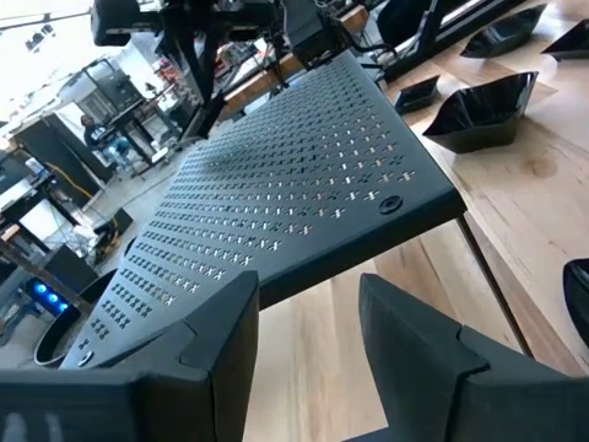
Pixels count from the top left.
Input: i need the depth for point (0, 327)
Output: About 126.7 in.
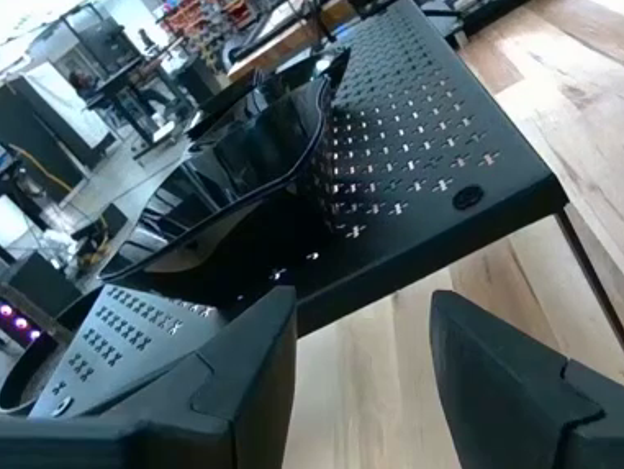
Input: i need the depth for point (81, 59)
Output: About 190.1 in.
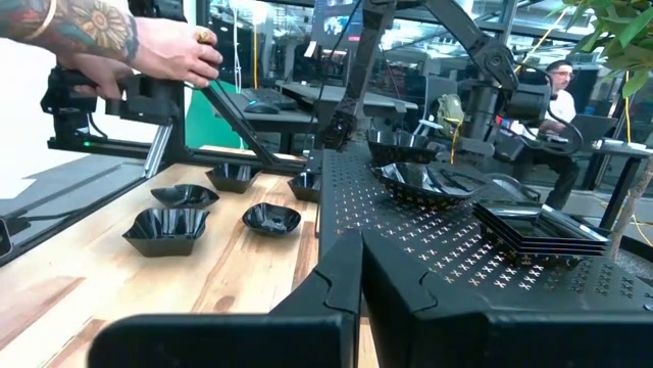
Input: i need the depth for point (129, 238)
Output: About 15.1 in.
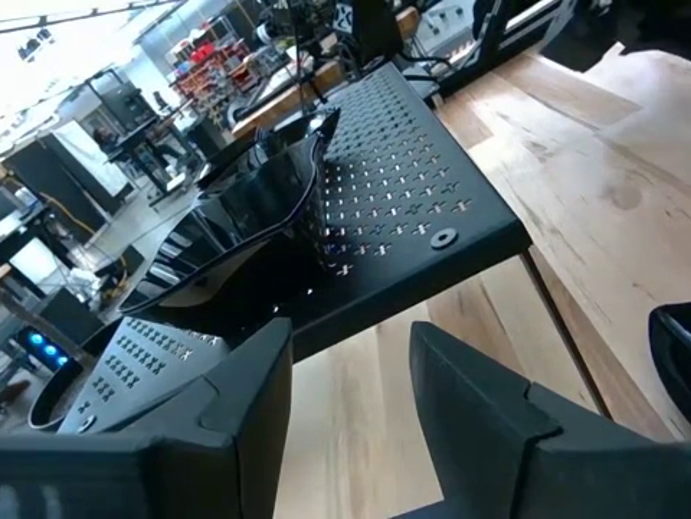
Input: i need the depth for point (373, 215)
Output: About 8.2 in.
